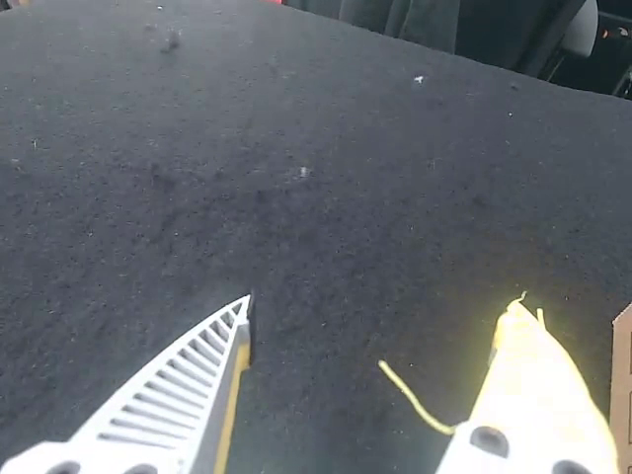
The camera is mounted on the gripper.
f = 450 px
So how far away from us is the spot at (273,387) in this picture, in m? ~0.198 m
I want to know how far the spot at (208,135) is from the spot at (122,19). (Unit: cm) ~19.7 cm
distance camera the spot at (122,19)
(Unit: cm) ~41.4 cm
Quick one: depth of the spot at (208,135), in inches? ~12.0 in
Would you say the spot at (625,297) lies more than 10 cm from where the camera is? Yes
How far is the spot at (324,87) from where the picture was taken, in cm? ~35.3 cm
